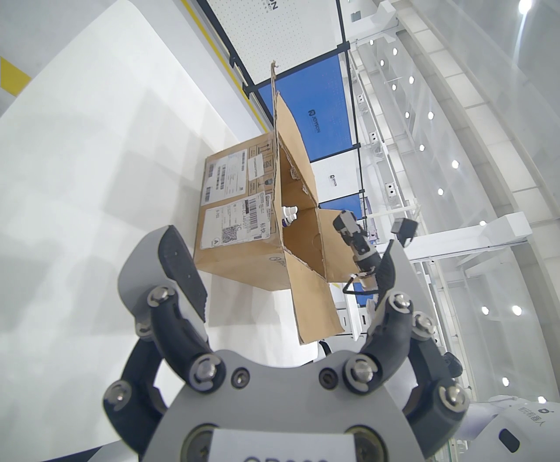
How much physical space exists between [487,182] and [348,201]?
3.481m

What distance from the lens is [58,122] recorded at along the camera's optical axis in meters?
0.203

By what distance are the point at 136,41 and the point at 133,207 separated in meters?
0.281

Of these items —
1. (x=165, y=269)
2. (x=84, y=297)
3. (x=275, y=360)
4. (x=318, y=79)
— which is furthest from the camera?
(x=318, y=79)

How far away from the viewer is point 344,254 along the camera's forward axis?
0.596 m

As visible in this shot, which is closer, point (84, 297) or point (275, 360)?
point (84, 297)

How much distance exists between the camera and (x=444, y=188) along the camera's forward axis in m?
5.669

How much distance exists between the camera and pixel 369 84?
669.4 centimetres

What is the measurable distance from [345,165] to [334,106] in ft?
3.657

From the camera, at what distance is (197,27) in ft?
5.146

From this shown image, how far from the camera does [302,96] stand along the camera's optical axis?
7.848ft

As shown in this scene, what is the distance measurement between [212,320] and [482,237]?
21.168 feet

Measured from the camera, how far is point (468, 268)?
213.44 inches

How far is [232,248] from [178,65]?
38.8cm

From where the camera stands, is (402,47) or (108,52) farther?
(402,47)

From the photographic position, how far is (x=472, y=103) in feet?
14.765

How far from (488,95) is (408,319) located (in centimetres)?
671.4

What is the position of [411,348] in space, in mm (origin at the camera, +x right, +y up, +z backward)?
(49, -46, -79)

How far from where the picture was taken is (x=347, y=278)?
0.568 metres

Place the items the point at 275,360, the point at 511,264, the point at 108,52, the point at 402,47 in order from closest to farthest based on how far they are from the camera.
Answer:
the point at 108,52 < the point at 275,360 < the point at 511,264 < the point at 402,47

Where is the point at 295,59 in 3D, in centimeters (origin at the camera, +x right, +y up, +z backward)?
(10.8, 174.1, -205.1)

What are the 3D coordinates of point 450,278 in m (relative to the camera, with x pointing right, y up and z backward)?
(4.541, -1.304, -5.537)
